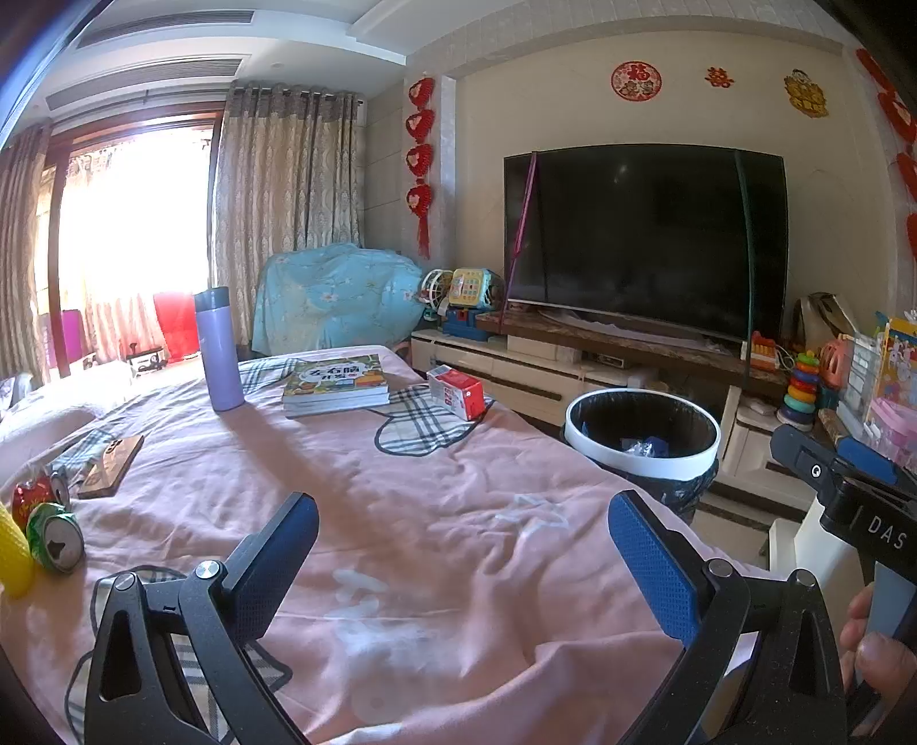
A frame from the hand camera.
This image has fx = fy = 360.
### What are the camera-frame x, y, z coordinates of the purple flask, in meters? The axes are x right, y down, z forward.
-0.383, -0.068, 0.459

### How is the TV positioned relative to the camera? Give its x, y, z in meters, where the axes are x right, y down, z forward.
0.683, -0.569, 1.115

